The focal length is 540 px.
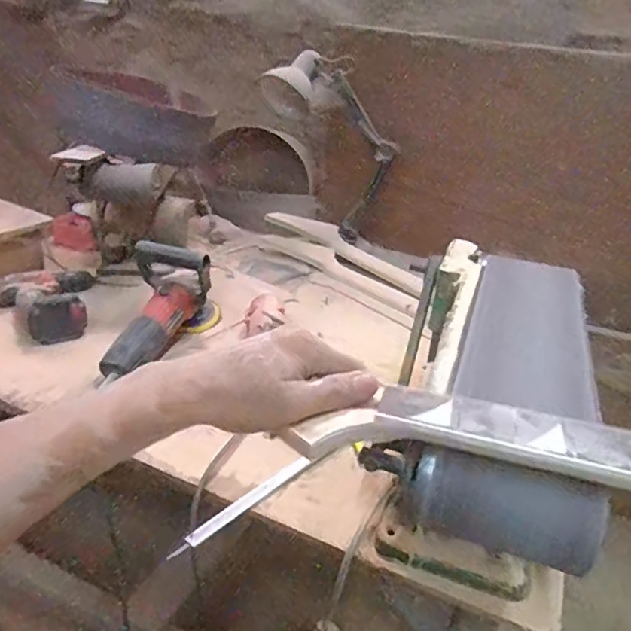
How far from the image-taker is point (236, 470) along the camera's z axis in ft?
2.24

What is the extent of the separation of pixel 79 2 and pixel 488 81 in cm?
111.1

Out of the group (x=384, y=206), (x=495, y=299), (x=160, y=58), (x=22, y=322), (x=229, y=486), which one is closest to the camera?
(x=495, y=299)

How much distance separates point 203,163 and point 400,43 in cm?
58.2

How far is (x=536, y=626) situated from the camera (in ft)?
1.71

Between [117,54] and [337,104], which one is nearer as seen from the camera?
[337,104]

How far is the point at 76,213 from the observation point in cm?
123.2

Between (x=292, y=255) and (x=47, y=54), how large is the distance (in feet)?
3.11

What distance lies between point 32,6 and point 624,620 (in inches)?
84.44

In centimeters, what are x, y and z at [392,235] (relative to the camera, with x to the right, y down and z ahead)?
(19.3, -20.1, 136.0)

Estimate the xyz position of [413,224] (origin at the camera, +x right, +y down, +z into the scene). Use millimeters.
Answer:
(244, -225, 1348)

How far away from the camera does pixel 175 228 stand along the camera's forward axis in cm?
115.9

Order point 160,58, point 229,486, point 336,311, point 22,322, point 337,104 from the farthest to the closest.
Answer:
point 160,58
point 337,104
point 336,311
point 22,322
point 229,486

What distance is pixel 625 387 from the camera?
1196mm

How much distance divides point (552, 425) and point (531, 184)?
1051mm

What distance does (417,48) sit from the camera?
113.0 cm

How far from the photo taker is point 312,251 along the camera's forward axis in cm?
126.2

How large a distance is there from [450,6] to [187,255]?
0.90 metres

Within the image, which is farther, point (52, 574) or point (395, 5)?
point (395, 5)

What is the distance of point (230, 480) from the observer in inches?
26.24

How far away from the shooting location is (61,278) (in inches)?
40.40

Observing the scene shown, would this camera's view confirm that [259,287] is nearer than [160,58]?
Yes

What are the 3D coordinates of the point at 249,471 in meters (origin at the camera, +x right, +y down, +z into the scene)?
(-0.083, 0.197, 0.687)
